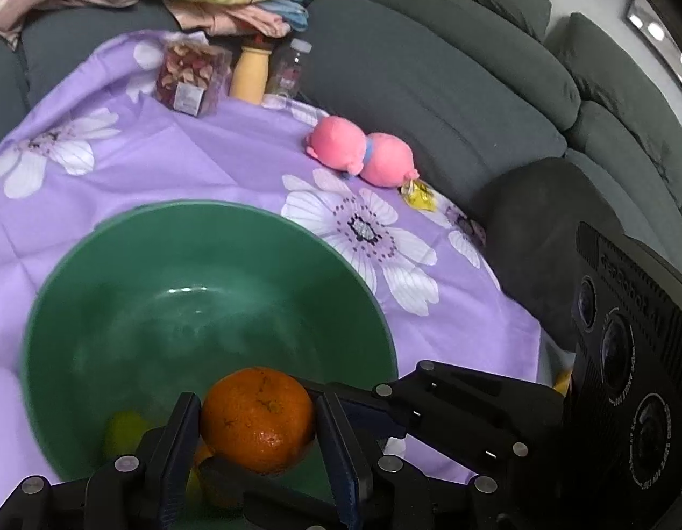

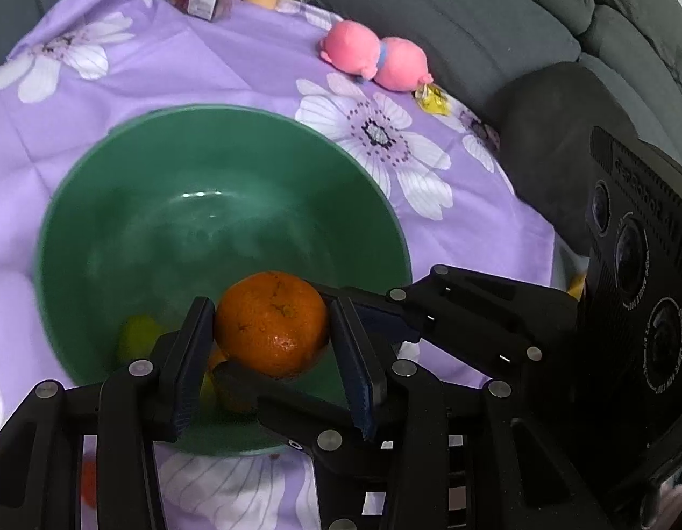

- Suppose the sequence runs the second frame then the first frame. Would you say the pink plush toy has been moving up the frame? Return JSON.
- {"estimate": "no"}
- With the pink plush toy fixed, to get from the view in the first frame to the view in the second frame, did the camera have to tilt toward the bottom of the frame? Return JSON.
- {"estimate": "yes"}
